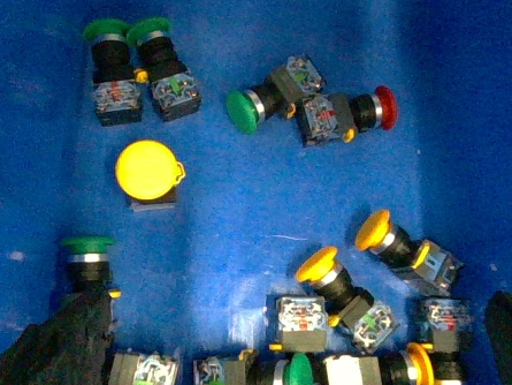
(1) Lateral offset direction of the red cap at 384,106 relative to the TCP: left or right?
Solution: I'd say right.
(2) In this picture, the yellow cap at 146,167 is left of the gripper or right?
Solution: Pretty sure it's left.
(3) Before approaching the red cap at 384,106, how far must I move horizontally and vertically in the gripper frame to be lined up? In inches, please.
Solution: The sideways and vertical offset from the gripper's axis to the red cap at 384,106 is 4.0 inches to the right and 2.0 inches down.
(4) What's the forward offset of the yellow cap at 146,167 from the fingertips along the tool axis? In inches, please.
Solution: 7.3 inches.
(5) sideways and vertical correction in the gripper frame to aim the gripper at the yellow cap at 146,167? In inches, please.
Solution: The gripper should go 2.9 inches to the left and 2.2 inches down.
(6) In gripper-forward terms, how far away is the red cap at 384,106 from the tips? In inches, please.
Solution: 11.4 inches ahead.
